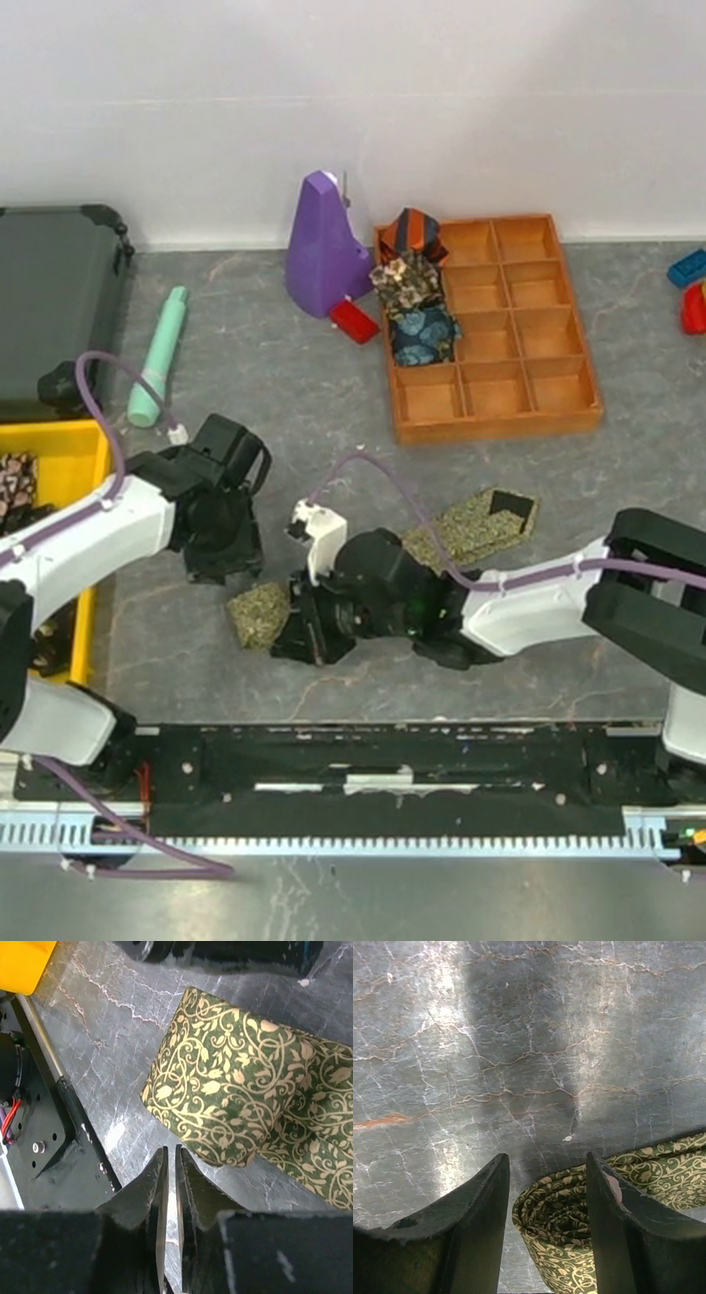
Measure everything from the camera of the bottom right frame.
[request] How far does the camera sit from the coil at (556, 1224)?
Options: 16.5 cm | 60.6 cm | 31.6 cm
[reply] 16.5 cm
